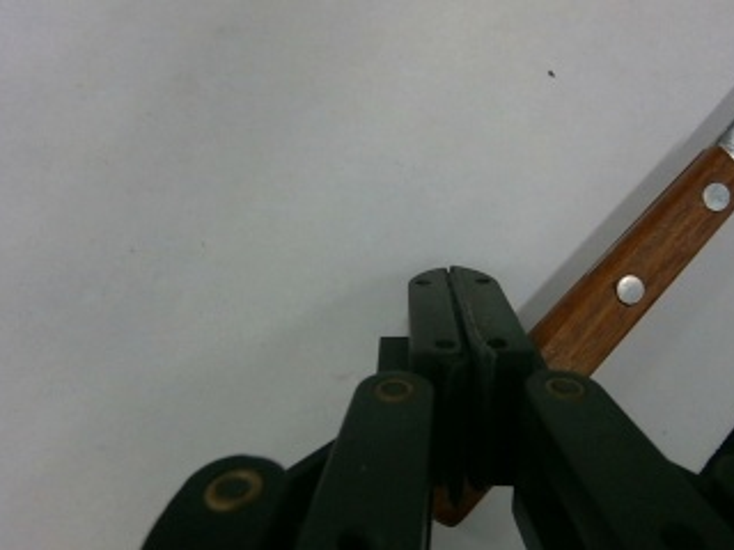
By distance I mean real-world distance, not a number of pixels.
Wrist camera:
What distance is there between the spot at pixel (505, 328) and the spot at pixel (301, 131)? Answer: 2.6 in
Looking at this photo, is the spot at pixel (505, 328) or the spot at pixel (599, 207) farther from where the picture was taken? Answer: the spot at pixel (599, 207)
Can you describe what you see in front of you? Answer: My dark gripper fingers are closed together over a plain, light grey surface. A brown wooden handle with silver rivets lies diagonally on the right, partly hidden behind my gripper and running out of view at the right edge.
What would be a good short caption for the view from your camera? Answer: Gripper above a riveted wooden handle
how far away is the knife handle at (657, 260) from the spot at pixel (432, 285) Answer: 1.7 in
Need depth of the knife handle at (657, 260) from the camera. Answer: 3.6 in
